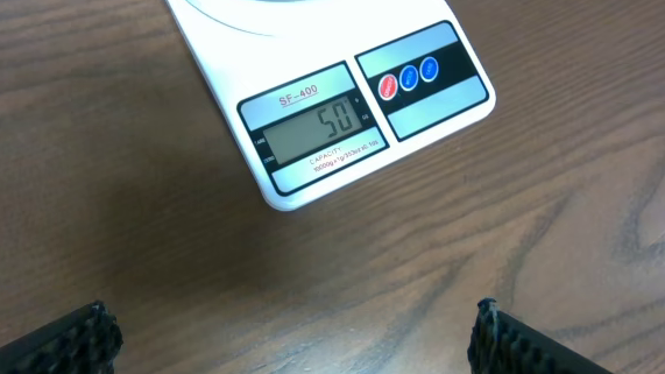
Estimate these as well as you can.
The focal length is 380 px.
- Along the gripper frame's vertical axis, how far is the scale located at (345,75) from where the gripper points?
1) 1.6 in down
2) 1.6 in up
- 2
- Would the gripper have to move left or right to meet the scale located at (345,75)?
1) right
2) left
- 1
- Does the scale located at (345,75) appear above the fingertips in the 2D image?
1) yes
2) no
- 1
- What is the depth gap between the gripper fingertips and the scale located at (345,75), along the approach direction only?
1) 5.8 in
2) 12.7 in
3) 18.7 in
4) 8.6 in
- 1
